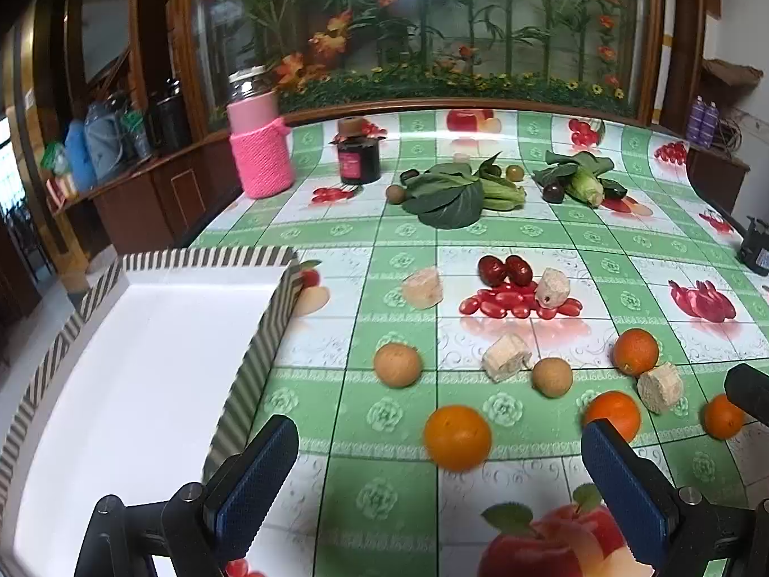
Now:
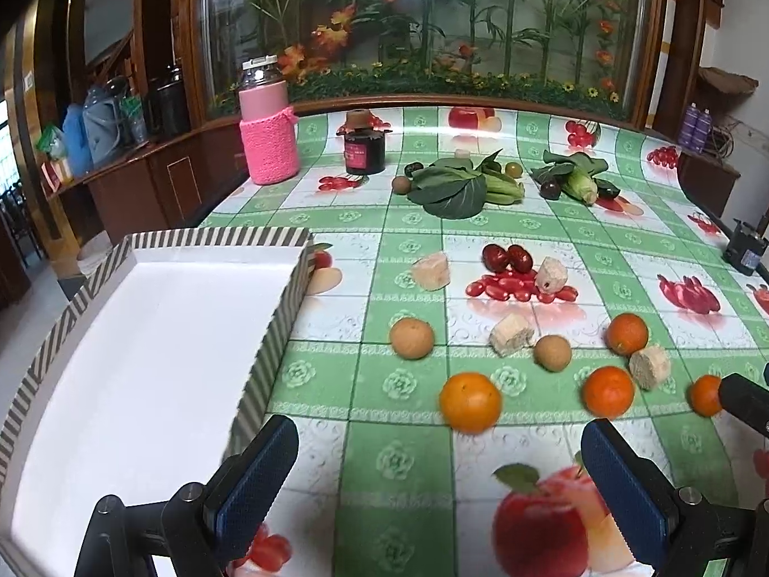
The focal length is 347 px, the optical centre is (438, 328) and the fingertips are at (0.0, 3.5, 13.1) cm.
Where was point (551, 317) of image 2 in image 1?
[553, 334]
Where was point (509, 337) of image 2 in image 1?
[502, 362]
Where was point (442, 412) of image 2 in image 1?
[428, 446]
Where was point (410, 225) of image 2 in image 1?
[403, 237]
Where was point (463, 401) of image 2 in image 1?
[447, 439]
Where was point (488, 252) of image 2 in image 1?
[484, 264]
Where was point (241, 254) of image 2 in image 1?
[227, 275]
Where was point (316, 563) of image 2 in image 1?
out of view
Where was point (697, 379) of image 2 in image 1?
[712, 398]
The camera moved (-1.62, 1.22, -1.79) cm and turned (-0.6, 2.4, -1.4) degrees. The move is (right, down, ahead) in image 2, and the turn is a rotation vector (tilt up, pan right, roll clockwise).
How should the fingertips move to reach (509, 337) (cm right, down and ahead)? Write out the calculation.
Same point in image 1: (502, 362)
Lens distortion: small
Without the rotation = (502, 362) rotated by (0.6, -2.4, 1.4) degrees = (486, 359)
Disparity in x = 486 - 509 = -23 px
Pixels from centre = 486 - 438 = 48 px
Depth = (focal length · move right - pixels from centre · move ahead) / disparity = (347 · (-1.62) - 48 · (-1.79)) / (-23) = (-562.14 - (-85.92)) / (-23) = -476.22 / (-23) = 20.7 cm
Right of the camera = (x - centre x) · depth / focal length = (509 - 438) · 20.7 / 347 = 4.2 cm
Down from the camera = (y - centre y) · depth / focal length = (337 - 328) · 20.7 / 347 = 0.5 cm
Offset = (right, down, depth) - fingertips = (4.2, 0.5, 20.7) - (0.0, 3.5, 13.1) = (4.2, -3.0, 7.6) cm
Would the fingertips close on that exact spot? no
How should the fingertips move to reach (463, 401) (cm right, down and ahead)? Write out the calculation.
Same point in image 1: (447, 439)
Lens distortion: small
Without the rotation = (447, 439) rotated by (0.6, -2.4, 1.4) degrees = (430, 435)
Disparity in y = 435 - 401 = 34 px
Pixels from centre = 435 - 328 = 107 px
Depth = (focal length · move down - pixels from centre · move ahead) / disparity = (347 · 1.22 - 107 · (-1.79)) / 34 = (423.34 - (-191.53)) / 34 = 614.87 / 34 = 18.1 cm
Right of the camera = (x - centre x) · depth / focal length = (463 - 438) · 18.1 / 347 = 1.3 cm
Down from the camera = (y - centre y) · depth / focal length = (401 - 328) · 18.1 / 347 = 3.8 cm
Offset = (right, down, depth) - fingertips = (1.3, 3.8, 18.1) - (0.0, 3.5, 13.1) = (1.3, 0.3, 5.0) cm
Would the fingertips close on that exact spot? no
